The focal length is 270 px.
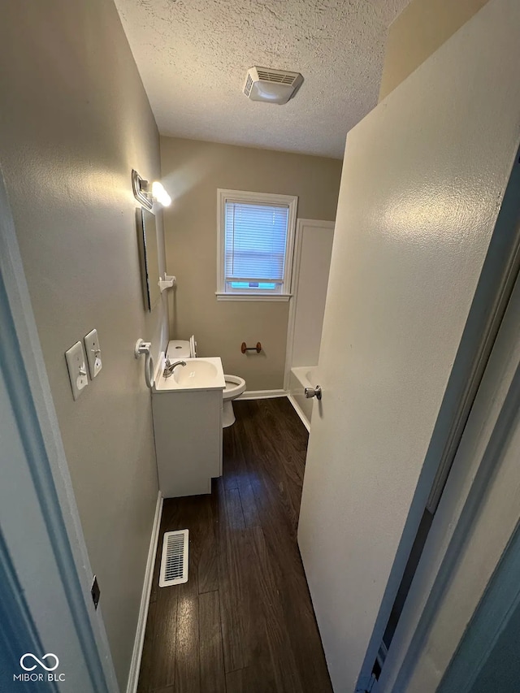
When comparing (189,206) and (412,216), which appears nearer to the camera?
(412,216)

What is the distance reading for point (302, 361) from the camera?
3.11 m

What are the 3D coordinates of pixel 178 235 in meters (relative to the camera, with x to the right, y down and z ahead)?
(-0.74, -1.00, 2.42)

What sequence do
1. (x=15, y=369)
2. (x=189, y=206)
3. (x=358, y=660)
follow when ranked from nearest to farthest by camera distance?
(x=15, y=369) → (x=358, y=660) → (x=189, y=206)

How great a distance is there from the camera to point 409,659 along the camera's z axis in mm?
708

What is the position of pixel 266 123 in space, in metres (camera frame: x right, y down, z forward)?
(0.05, -1.58, 1.90)

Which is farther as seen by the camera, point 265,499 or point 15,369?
point 265,499

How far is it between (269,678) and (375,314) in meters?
1.45

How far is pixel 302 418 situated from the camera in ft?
8.93

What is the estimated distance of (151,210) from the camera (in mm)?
1634

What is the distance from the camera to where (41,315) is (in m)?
0.50

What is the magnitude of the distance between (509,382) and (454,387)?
0.08 metres

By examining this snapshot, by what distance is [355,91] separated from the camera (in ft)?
4.90

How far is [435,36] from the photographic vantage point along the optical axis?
81 centimetres

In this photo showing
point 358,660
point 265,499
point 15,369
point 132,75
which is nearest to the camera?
point 15,369

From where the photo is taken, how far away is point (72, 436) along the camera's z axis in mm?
602

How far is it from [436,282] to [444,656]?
839 mm

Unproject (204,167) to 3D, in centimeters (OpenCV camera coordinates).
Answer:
(-48, -154, 232)

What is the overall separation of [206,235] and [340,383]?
205cm

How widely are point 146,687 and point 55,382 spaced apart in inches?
51.0

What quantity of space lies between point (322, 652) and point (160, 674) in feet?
2.15

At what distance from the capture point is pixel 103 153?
0.85 m

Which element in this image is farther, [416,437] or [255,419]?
[255,419]
